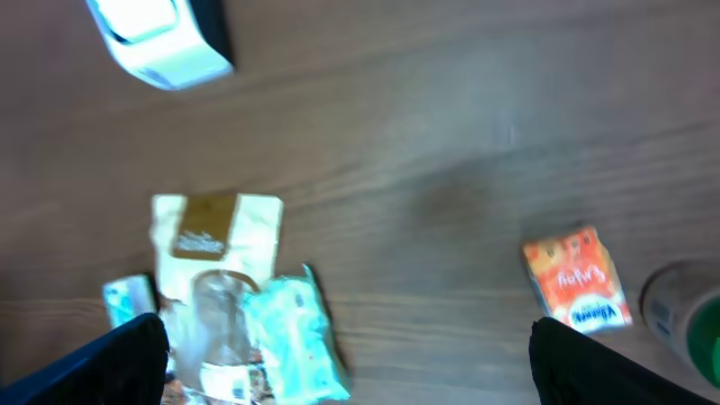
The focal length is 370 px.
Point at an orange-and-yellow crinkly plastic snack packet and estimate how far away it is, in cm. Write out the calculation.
Location: (574, 275)
Opposite edges: (561, 238), (592, 330)
Size in pixels = sqrt((592 - 561)**2 + (330 - 238)**2) = 97 px
Actual size ~ 7.4 cm
Distance from the camera = focal length * actual size / size in pixels = 370 * 7.4 / 97 = 28.2 cm
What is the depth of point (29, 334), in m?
0.474
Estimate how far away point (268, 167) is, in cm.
36.0
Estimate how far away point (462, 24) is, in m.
0.301
